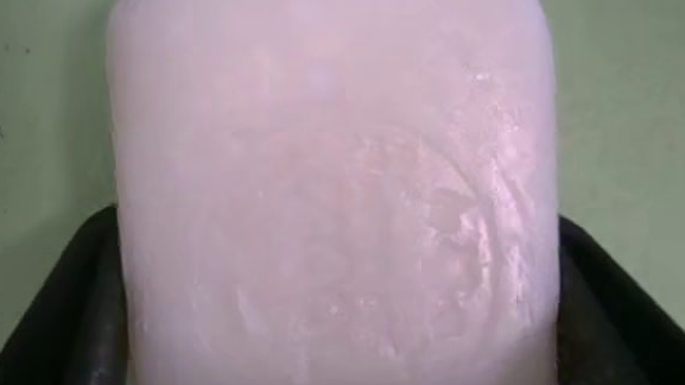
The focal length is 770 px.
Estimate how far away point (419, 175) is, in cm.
10.1
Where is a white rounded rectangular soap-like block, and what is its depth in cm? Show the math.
Position in the image: (335, 73)
Opposite edges: (125, 274), (555, 250)
Span in the image = √((555 − 125)² + (274 − 250)²) = 431 px
Actual span ≈ 5.9 cm
Depth = focal length × actual span ÷ span in the image = 770 × 5.9 ÷ 431 = 10.5 cm
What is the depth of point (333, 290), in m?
0.10
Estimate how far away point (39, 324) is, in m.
0.10
